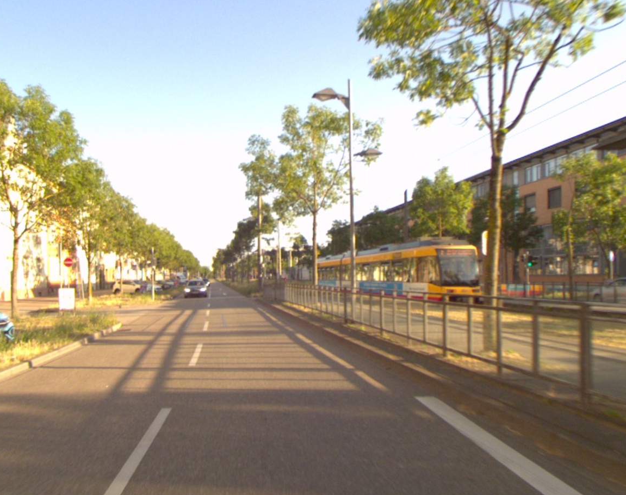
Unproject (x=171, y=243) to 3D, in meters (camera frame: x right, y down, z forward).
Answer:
(-20.59, -0.51, 68.26)

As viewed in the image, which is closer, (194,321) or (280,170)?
(194,321)

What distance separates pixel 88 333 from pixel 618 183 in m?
20.6

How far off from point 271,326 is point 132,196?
31.2 m

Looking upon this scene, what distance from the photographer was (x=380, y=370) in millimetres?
8418

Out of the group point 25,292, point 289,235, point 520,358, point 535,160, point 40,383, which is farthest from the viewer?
point 535,160

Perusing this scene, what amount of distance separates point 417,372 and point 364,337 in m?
3.62

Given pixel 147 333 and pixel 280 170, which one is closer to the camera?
pixel 147 333

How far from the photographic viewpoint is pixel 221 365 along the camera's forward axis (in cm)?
921

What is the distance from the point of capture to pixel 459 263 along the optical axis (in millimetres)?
26575

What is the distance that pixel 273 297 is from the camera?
2841 cm

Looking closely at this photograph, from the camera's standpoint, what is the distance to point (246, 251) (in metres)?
67.6

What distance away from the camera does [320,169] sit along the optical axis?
63.6 ft

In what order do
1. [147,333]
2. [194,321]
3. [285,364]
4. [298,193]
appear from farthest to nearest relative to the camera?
[298,193]
[194,321]
[147,333]
[285,364]

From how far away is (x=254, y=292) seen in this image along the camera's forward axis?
38426mm

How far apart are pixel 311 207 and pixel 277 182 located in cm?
221

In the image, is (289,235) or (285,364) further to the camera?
(289,235)

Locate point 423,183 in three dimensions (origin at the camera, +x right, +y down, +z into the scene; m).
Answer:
(7.02, -4.20, 35.24)

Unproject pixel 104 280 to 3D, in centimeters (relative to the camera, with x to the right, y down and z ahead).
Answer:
(-3188, 505, 7078)

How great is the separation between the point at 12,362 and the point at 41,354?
0.96 metres

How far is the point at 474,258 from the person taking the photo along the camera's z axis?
25.0 meters

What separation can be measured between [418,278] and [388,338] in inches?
613

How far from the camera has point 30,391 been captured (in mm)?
7085
